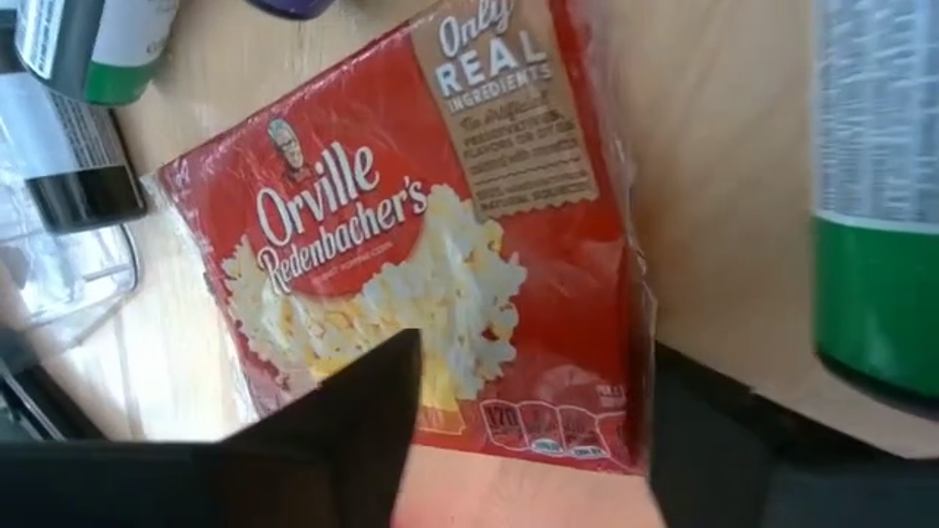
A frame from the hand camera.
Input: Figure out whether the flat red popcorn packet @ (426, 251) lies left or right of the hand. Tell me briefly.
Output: For the flat red popcorn packet @ (426, 251), it's left.
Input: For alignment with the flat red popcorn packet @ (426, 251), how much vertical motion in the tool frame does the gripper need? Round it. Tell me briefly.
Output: Nudge it 2cm up.
